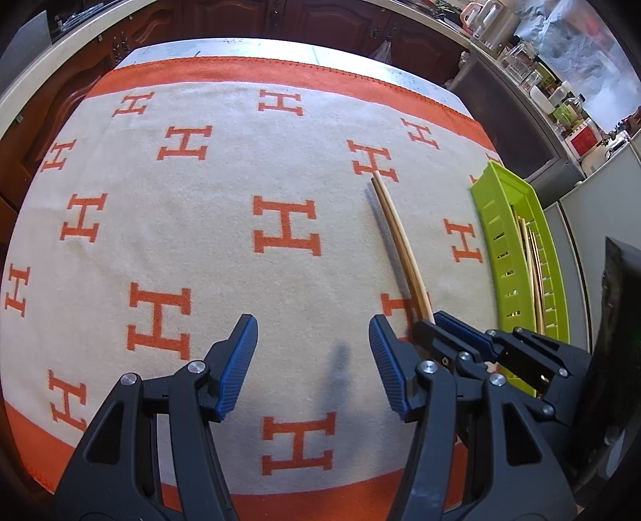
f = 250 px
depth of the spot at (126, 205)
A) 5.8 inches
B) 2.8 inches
A)
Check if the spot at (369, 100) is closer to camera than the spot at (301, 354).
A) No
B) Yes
A)
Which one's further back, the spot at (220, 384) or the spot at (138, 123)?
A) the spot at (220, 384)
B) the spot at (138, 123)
B)
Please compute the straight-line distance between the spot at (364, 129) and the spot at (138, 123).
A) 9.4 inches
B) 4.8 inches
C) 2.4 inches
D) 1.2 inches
A)
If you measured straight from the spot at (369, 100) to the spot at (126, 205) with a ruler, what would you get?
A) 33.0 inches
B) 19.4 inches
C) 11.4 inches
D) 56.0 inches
C)
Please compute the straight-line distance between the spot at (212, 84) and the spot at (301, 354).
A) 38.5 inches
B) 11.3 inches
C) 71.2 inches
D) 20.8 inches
B)
